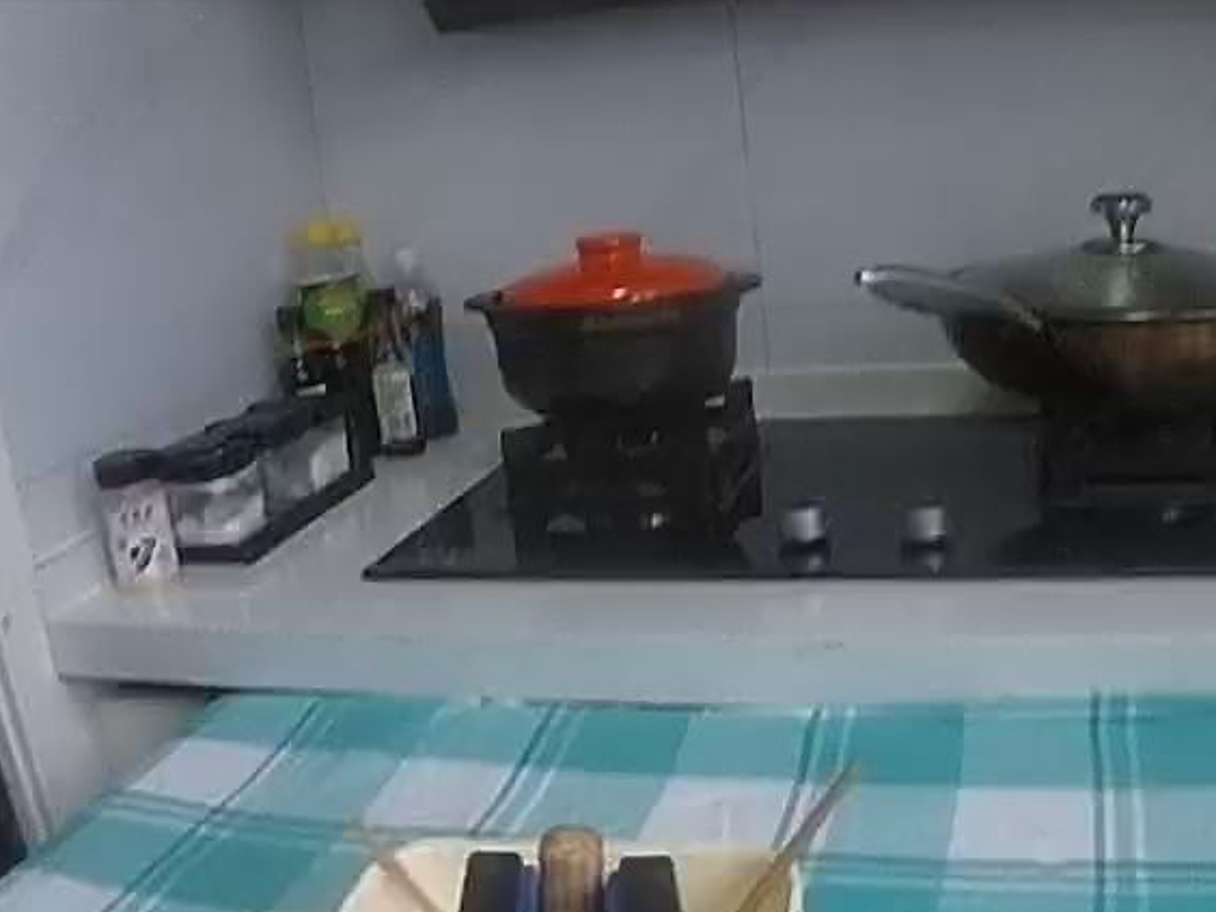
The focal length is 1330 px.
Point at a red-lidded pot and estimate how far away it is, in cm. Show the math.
Position in the image: (626, 326)
Opposite edges: (488, 325), (736, 325)
Span in pixels = 736 - 488 = 248 px
Physical span: about 20.0 cm
Depth = focal length * physical span / span in pixels = 1330 * 20.0 / 248 = 107.3 cm
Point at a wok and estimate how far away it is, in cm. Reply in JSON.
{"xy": [1117, 326], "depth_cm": 83.4}
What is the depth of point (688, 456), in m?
1.06
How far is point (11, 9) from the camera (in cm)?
94.1
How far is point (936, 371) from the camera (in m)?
1.28
